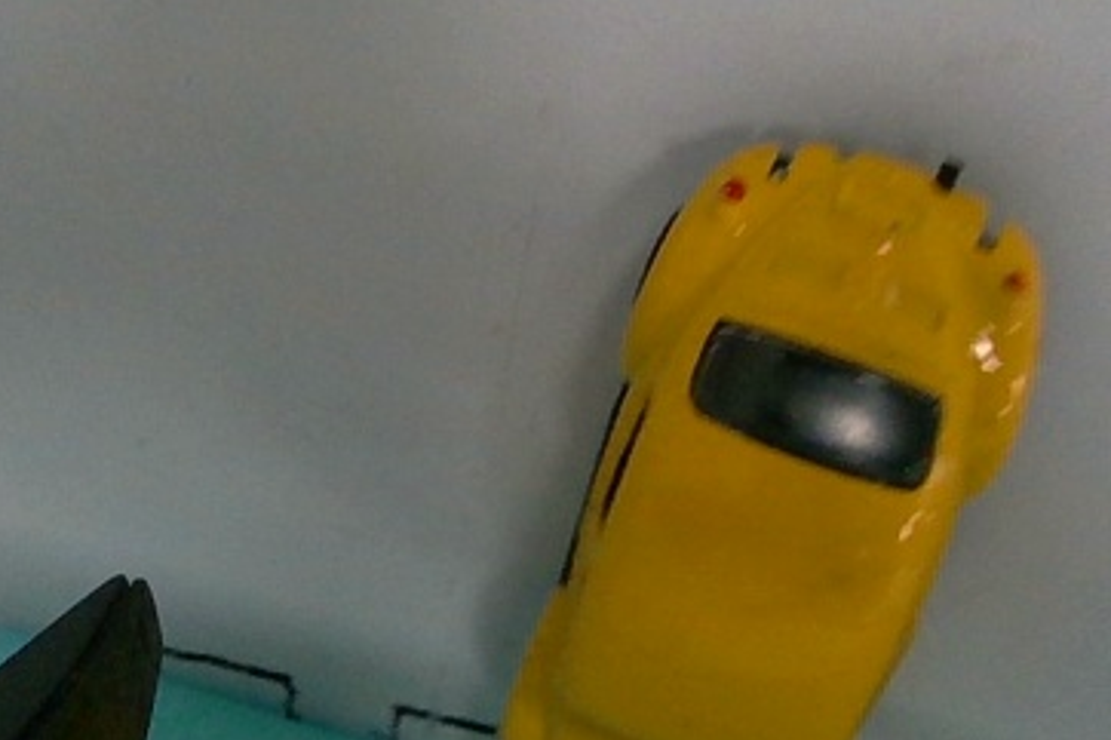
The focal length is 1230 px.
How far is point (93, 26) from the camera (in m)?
0.17
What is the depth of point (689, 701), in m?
0.13
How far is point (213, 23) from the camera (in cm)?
16.3
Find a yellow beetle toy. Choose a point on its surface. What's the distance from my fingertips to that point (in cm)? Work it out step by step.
Where the fingertips would meet: at (628, 586), depth ≈ 10.2 cm
Yellow beetle toy: at (784, 529), depth ≈ 12.3 cm
Forward = object depth − fingertip depth = 12.3 − 10.2 = 2.1 cm
Right of the fingertips ≈ 1.8 cm
Down from the fingertips ≈ -0.1 cm
Total distance = √(forward² + right² + down²) = √(2.1² + 1.8² + (-0.1)²) = 2.8 cm
